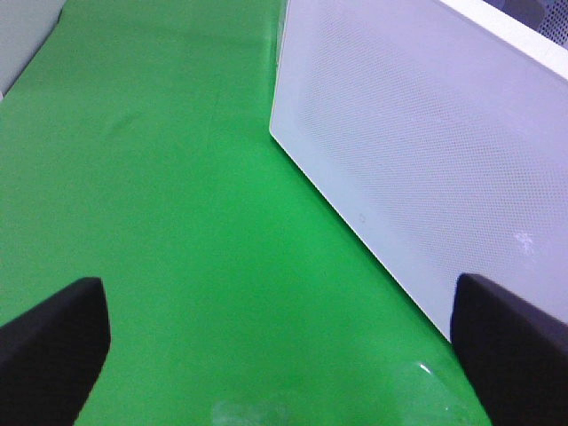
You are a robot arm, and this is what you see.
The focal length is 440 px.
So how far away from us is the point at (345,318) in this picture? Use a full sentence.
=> In camera coordinates, the point at (345,318) has a depth of 27.6cm.
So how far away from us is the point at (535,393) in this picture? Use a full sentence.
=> In camera coordinates, the point at (535,393) has a depth of 8.7cm.
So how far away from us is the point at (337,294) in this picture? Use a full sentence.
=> In camera coordinates, the point at (337,294) has a depth of 28.6cm.
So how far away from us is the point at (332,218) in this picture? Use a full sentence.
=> In camera coordinates, the point at (332,218) has a depth of 33.1cm.
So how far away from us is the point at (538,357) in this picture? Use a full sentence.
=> In camera coordinates, the point at (538,357) has a depth of 8.6cm.
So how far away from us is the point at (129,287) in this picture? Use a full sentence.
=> In camera coordinates, the point at (129,287) has a depth of 27.7cm.
